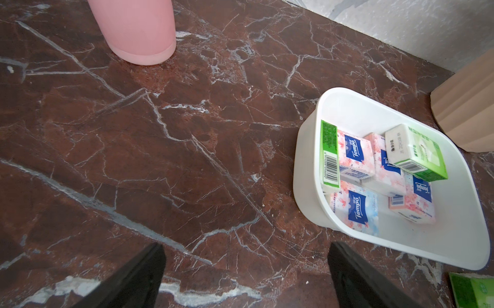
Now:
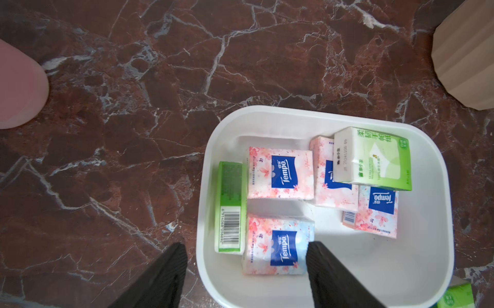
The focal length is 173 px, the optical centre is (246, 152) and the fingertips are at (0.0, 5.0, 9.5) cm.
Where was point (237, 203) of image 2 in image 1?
[334, 151]
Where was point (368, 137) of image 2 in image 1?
[415, 133]
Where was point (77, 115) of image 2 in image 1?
[192, 72]
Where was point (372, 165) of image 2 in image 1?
[422, 151]
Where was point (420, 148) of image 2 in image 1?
[448, 152]
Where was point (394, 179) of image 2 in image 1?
[437, 165]
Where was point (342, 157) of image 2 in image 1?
[396, 145]
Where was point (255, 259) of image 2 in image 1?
[336, 210]
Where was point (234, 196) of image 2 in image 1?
[331, 146]
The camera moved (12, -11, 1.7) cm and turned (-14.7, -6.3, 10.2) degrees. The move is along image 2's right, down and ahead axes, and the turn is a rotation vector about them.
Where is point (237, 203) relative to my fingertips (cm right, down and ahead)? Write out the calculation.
Match in image 1: (334, 151)
Lens distortion: small
With the camera's turn undone = (334, 151) rotated by (14.7, 6.3, -10.2) degrees = (359, 84)
Disparity in x = 359 - 237 = 122 px
Pixels from centre = 359 - 246 = 113 px
Depth = (focal length * move right - pixels from centre * move ahead) / disparity = (173 * 12 - 113 * 1.7) / 122 = (2076 - 192.1) / 122 = 1883.9 / 122 = 15.4 cm
Right of the camera ~ -0.8 cm
Down from the camera ~ 4.3 cm
From the fingertips = (right, down, depth) - fingertips = (-0.8, 4.3, 15.4) - (0.0, 5.0, 9.5) = (-0.8, -0.7, 5.9) cm
Would the fingertips close on that exact spot? no
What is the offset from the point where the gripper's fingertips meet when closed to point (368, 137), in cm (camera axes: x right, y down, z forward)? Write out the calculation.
Match in image 1: (415, 133)
Lens distortion: small
With the camera's turn undone = (415, 133) rotated by (14.7, 6.3, -10.2) degrees = (465, 40)
Disparity in x = 465 - 368 = 97 px
Pixels from centre = 465 - 246 = 219 px
Depth = (focal length * move right - pixels from centre * move ahead) / disparity = (173 * 12 - 219 * 1.7) / 97 = (2076 - 372.3) / 97 = 1703.7 / 97 = 17.6 cm
Right of the camera ~ 12.5 cm
Down from the camera ~ -1.4 cm
From the fingertips = (right, down, depth) - fingertips = (12.5, -1.4, 17.6) - (0.0, 5.0, 9.5) = (12.5, -6.4, 8.1) cm
Would the fingertips close on that exact spot? no
